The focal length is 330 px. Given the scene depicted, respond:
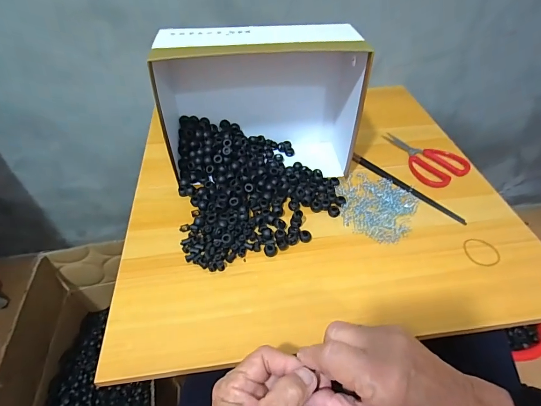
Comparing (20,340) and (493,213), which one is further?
(20,340)

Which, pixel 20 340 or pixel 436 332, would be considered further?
pixel 20 340

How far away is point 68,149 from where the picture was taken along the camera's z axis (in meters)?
0.817

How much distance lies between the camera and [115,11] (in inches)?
24.18

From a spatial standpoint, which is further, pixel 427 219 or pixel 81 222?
pixel 81 222

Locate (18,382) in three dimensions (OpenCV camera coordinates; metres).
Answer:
(-0.473, 0.336, 0.620)

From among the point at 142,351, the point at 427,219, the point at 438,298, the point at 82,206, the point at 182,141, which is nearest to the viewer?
the point at 142,351

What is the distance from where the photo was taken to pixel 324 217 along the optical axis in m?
0.511

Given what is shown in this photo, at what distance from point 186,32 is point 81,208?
2.368 ft

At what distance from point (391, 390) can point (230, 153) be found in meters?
0.429

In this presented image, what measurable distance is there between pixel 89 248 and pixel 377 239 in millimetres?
627

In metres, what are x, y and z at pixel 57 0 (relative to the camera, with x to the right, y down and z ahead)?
(-0.378, -0.360, 0.591)

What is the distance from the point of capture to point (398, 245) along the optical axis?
469 millimetres

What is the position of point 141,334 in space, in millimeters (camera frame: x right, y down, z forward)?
(-148, 151, 379)

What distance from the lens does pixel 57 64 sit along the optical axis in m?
0.655

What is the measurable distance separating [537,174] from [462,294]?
3.370 feet

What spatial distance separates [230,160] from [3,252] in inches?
36.17

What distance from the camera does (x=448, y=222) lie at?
502mm

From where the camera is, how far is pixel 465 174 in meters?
0.580

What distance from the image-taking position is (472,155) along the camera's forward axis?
103.7cm

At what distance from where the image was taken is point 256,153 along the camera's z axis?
594mm

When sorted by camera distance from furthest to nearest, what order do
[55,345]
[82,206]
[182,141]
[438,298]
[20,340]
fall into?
[82,206] → [55,345] → [20,340] → [182,141] → [438,298]

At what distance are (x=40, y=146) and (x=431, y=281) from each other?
2.936ft
